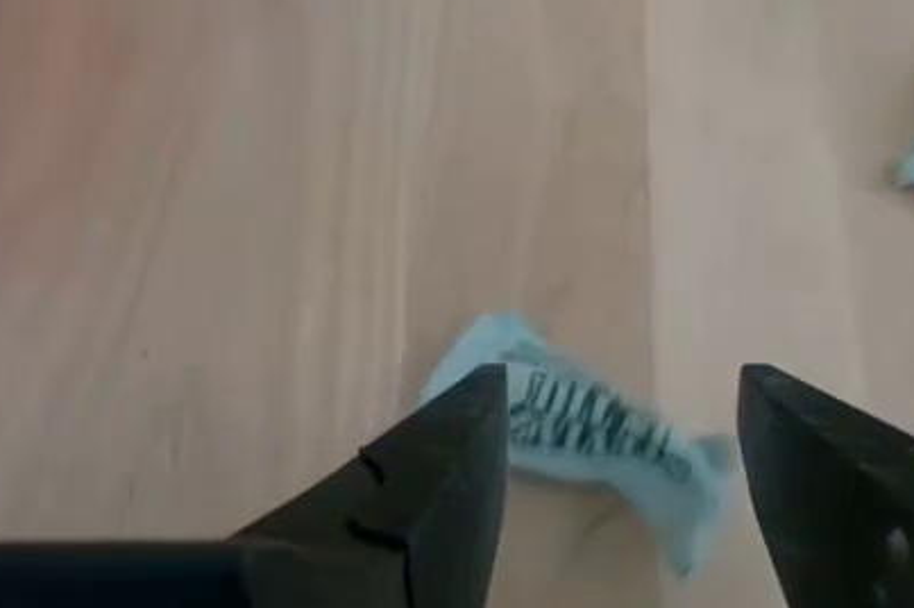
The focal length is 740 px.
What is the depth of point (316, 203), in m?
0.141
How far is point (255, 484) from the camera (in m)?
0.121
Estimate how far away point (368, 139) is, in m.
0.148
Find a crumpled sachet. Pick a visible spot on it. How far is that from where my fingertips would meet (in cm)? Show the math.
Where the fingertips would meet: pixel (621, 396), depth ≈ 10.9 cm
Crumpled sachet: pixel (581, 420), depth ≈ 12.4 cm
Forward = object depth - fingertip depth = 12.4 - 10.9 = 1.5 cm
Right of the fingertips ≈ -0.5 cm
Down from the fingertips ≈ 0.7 cm
Distance = √(forward² + right² + down²) = √(1.5² + (-0.5)² + 0.7²) = 1.7 cm
